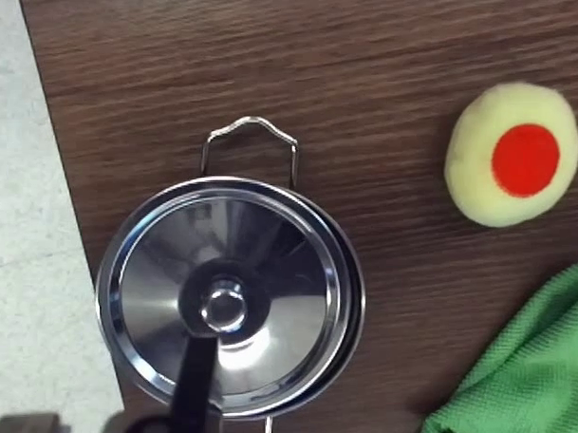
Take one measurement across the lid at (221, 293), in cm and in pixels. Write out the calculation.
Actual size ≈ 9.3 cm
Edge pixels: (102, 261), (348, 328)
Size in the image = √((348 - 102)² + (328 - 261)²) = 255 px
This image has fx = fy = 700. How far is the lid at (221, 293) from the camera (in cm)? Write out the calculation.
Distance = focal length × actual size / size in the image = 700 × 9.3 / 255 = 25.5 cm
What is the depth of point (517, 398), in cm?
29.5
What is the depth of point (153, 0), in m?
0.263
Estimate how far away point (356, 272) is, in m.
0.258
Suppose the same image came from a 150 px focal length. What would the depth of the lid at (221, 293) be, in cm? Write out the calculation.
Distance = focal length × actual size / size in the image = 150 × 9.3 / 255 = 5.5 cm
